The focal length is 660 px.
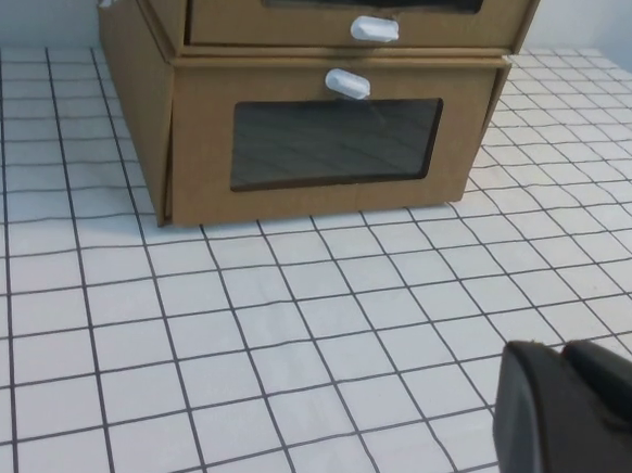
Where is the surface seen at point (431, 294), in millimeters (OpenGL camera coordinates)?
(86, -43, -489)

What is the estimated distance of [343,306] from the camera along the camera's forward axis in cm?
46.3

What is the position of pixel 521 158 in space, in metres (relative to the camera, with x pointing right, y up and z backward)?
(0.207, 0.078, -0.671)

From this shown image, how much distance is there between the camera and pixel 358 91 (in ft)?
1.55

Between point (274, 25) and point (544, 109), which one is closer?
point (274, 25)

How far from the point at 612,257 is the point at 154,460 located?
412 millimetres

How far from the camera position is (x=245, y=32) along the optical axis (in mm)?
425

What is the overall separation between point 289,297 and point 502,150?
328mm

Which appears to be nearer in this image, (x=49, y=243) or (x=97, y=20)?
(x=49, y=243)

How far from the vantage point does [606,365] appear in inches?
4.13

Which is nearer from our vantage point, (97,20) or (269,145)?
(269,145)

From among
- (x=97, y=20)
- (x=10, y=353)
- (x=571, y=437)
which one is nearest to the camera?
(x=571, y=437)

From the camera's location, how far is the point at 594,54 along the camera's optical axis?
938 millimetres

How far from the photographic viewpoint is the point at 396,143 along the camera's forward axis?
1.757 ft

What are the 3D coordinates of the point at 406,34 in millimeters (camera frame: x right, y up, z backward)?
(64, 144, -476)

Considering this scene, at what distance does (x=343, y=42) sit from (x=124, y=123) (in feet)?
0.78

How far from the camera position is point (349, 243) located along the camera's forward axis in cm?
51.9

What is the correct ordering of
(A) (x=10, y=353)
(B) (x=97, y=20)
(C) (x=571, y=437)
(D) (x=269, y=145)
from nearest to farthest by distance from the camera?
1. (C) (x=571, y=437)
2. (A) (x=10, y=353)
3. (D) (x=269, y=145)
4. (B) (x=97, y=20)

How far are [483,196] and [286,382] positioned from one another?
293 millimetres

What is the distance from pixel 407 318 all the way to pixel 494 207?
18.1cm

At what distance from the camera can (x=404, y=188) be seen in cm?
56.1

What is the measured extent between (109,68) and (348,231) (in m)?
0.31

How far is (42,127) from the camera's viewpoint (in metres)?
0.57
